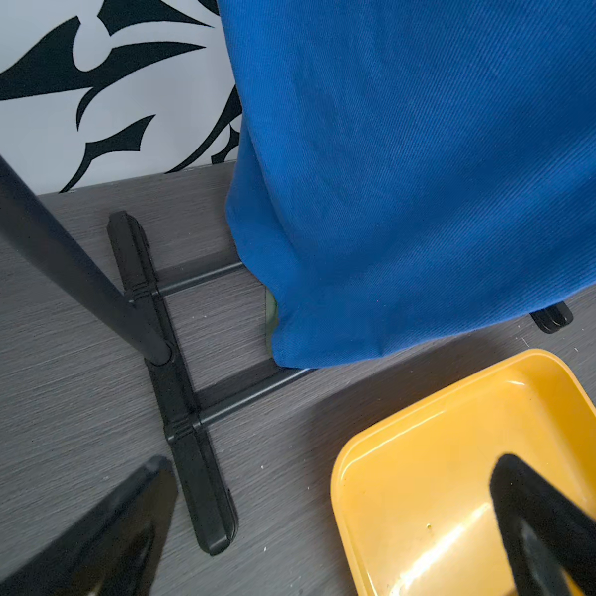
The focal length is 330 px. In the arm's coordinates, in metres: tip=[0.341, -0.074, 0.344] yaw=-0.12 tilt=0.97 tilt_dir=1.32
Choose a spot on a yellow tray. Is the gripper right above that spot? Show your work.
Yellow tray: pixel (412, 507)
Going straight down, the gripper lands at: (274, 475)
Error right in the picture ≈ 0.162 m
Error up in the picture ≈ -0.032 m
Picture right, in the arm's axes = (cos(yaw), sin(yaw)) = (cos(-0.12), sin(-0.12)) = (0.993, -0.120)
Picture up, in the arm's axes = (-sin(yaw), cos(yaw)) = (0.120, 0.993)
Move = error right × picture right + error up × picture up = 0.162 × (0.993, -0.120) + (-0.032) × (0.120, 0.993) = (0.157, -0.051) m
New position = tip + move = (0.341, -0.074) + (0.157, -0.051) = (0.498, -0.125) m
Length of the move = √(0.157² + (-0.051)²) = 0.165 m
Lined up (within 0.02 m)? 0.165 ≥ 0.02, so no
